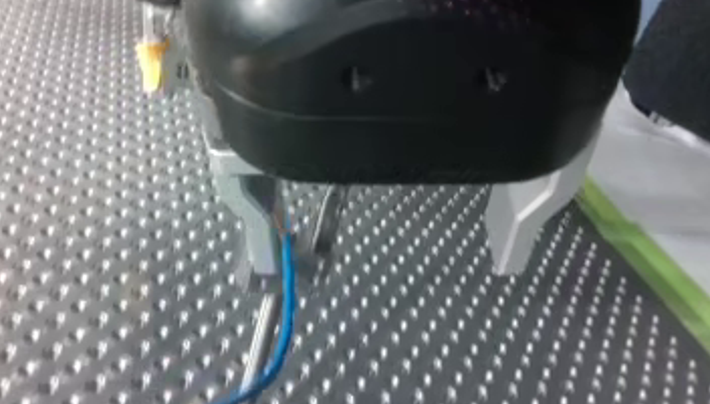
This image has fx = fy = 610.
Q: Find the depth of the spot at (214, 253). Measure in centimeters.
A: 37.5
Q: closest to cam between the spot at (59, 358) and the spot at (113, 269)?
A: spot at (59, 358)
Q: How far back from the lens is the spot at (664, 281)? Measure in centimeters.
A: 48.6
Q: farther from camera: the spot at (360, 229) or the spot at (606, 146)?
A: spot at (606, 146)
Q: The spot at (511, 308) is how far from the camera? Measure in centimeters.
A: 40.8
